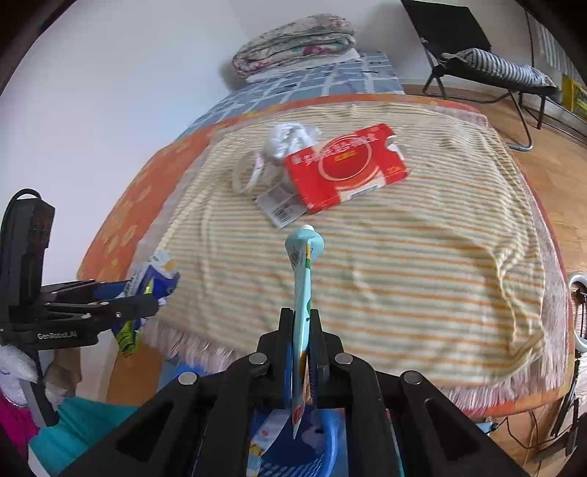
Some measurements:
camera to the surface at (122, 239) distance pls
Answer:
~44.4 cm
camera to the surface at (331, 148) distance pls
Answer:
~24.9 cm
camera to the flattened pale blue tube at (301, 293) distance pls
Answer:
~10.7 cm
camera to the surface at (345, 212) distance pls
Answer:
~24.7 cm
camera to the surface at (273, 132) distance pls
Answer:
~26.7 cm
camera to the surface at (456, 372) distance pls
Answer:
~13.0 cm
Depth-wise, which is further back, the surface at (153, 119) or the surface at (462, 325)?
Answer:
The surface at (153, 119)
